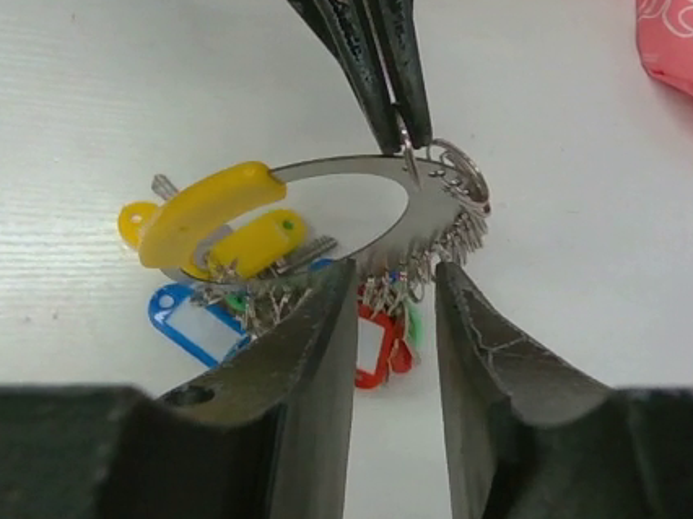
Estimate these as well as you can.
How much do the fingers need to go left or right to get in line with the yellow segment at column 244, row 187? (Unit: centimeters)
For the yellow segment at column 244, row 187: 3.8 cm left.
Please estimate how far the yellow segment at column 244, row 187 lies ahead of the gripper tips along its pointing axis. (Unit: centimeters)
Estimated 2.3 cm.
